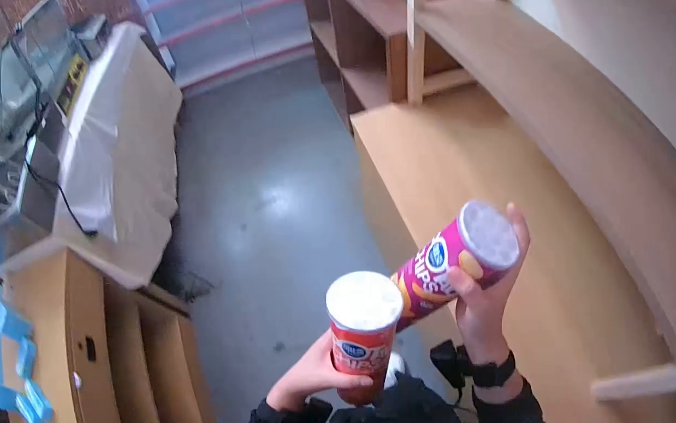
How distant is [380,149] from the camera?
2.978ft

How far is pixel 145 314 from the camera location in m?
1.082

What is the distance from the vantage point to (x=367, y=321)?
0.285 m

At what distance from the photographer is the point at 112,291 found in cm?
92.5

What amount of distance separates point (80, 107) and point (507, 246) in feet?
4.839

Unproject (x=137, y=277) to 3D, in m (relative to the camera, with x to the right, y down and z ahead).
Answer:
(-0.747, 0.258, 1.071)

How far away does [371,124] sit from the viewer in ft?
3.214

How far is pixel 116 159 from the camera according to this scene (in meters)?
1.165

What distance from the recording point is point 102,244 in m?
0.930

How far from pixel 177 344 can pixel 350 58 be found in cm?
140.2

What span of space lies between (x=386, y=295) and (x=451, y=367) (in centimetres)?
15.8

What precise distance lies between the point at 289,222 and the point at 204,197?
54.7cm

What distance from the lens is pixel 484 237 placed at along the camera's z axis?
0.276 meters

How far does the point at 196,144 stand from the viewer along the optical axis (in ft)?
6.412

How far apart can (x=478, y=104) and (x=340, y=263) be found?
0.865 m

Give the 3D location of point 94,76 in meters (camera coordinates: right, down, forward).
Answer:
(-1.122, -0.567, 1.129)

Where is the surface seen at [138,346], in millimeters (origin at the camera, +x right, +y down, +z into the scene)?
(-706, 483, 958)

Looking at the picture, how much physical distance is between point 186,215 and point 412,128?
1267 mm
